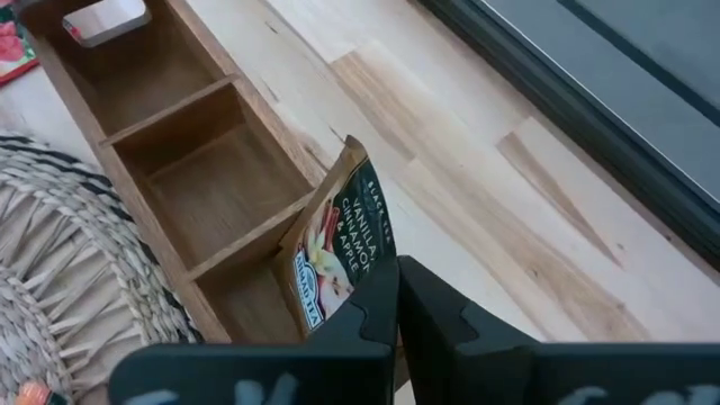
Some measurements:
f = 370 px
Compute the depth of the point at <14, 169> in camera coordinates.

The point at <14, 169> sits about 202 mm away.

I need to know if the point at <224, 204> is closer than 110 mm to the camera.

no

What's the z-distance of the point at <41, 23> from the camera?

About 178 mm from the camera.

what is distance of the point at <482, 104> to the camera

Close to 252 mm.

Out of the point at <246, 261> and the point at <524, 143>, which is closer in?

The point at <246, 261> is closer to the camera.

